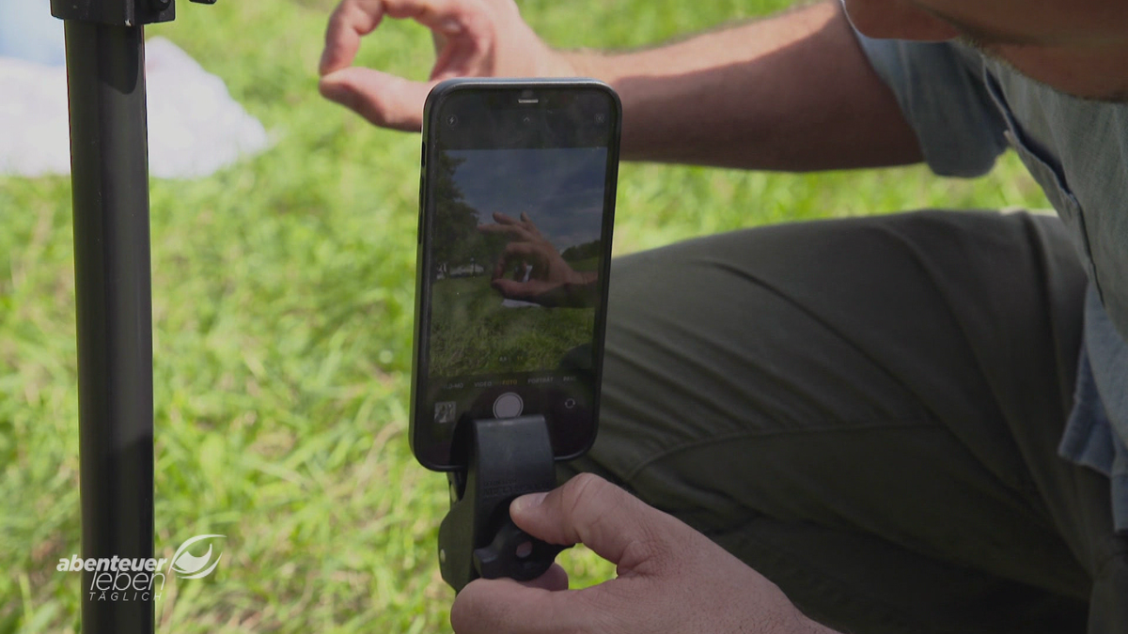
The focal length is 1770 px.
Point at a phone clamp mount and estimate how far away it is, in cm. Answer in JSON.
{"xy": [491, 497], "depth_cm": 68.4}
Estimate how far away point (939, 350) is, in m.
0.925
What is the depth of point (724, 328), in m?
0.939
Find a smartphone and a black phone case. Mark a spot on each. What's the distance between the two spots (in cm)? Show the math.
Smartphone: pixel (511, 258), depth ≈ 70.0 cm
Black phone case: pixel (425, 261), depth ≈ 68.2 cm
Difference across the image ≈ 3.2 cm
Depth difference = 70.0 - 68.2 = 1.8 cm
Straight-line distance = √(difference across the image² + depth difference²) = √(3.2² + 1.8²) = 3.7 cm
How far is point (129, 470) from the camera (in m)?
0.649
